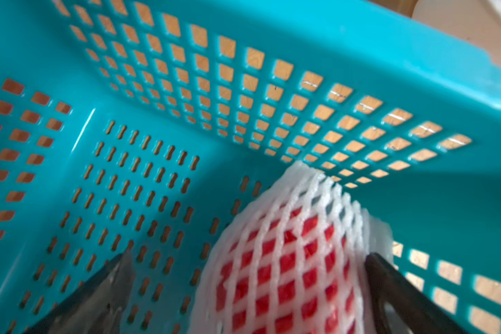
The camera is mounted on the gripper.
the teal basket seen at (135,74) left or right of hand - Left
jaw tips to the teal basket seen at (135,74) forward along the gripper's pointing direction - 0.07 metres
